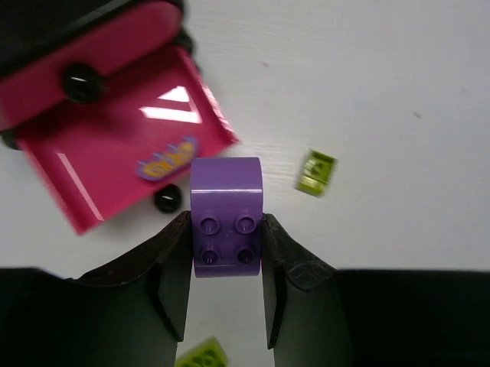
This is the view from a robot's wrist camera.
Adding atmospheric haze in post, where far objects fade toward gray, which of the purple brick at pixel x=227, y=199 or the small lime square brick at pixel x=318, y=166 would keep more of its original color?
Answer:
the purple brick
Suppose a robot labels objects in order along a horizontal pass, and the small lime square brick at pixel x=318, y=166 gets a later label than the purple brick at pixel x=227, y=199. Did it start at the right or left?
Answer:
left
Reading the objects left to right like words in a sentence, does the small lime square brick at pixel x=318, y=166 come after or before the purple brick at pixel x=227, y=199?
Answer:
after
